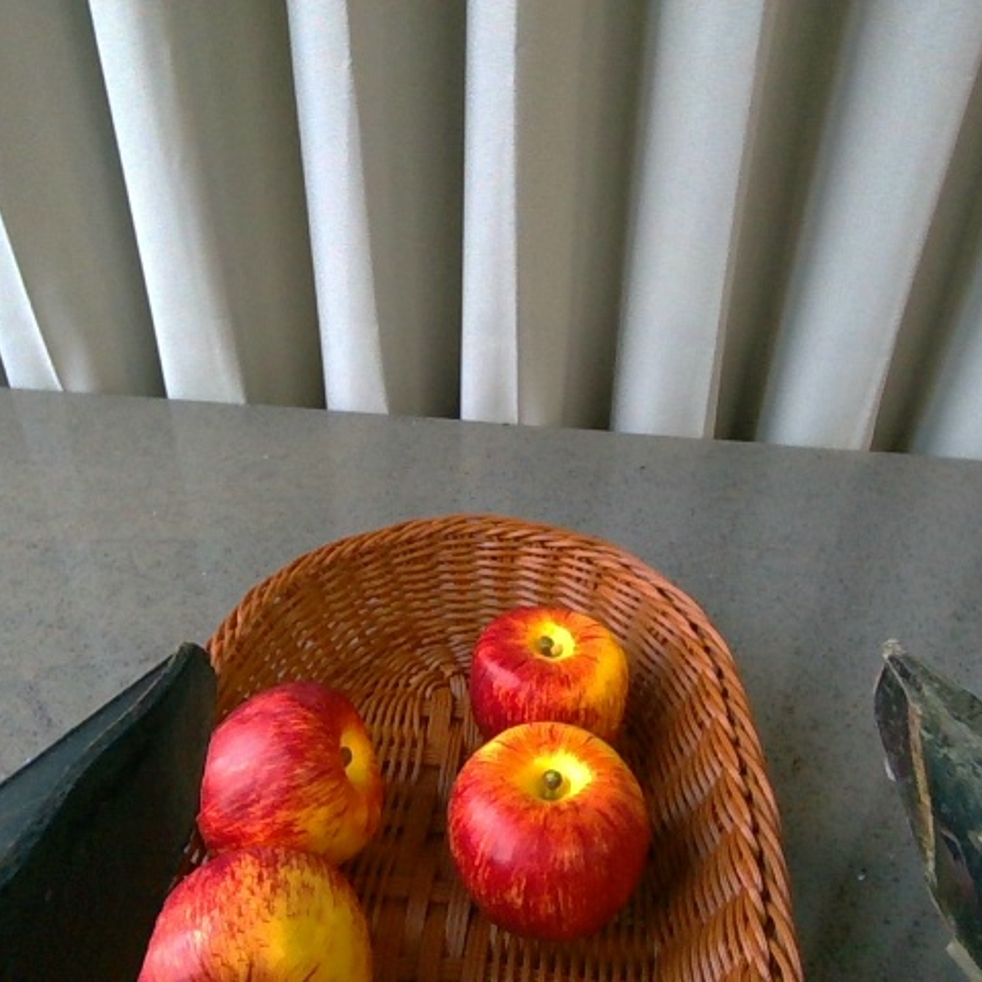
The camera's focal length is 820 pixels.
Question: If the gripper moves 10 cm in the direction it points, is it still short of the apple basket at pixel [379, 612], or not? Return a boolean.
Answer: true

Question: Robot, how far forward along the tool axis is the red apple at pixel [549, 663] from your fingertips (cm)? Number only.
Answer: 17.9

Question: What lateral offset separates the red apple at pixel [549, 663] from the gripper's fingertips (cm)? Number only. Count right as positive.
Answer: +2.7

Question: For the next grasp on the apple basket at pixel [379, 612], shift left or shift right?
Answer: left

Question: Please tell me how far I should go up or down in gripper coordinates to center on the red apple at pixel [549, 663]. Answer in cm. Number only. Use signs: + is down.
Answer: +15.5

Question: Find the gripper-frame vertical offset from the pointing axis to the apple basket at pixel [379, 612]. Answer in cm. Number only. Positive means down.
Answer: +19.9

